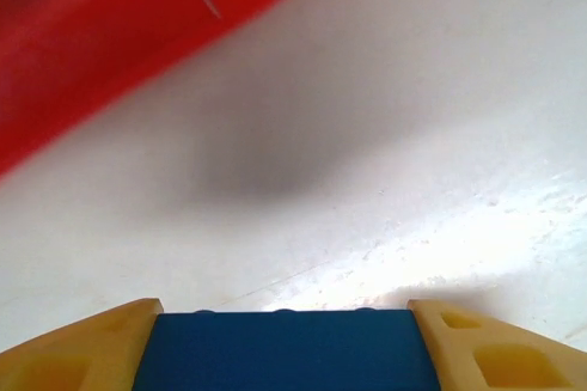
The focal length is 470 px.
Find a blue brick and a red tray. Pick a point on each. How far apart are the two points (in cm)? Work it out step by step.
Blue brick: at (285, 374), depth ~ 6.9 cm
Red tray: at (53, 35), depth ~ 8.0 cm
Gap across the image ~ 6.6 cm
Depth gap = 8.0 - 6.9 = 1.1 cm
Distance = sqrt(gap across the image**2 + depth gap**2) = sqrt(6.6**2 + 1.1**2) = 6.7 cm
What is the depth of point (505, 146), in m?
0.129
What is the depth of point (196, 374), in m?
0.068
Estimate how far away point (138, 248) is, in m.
0.142
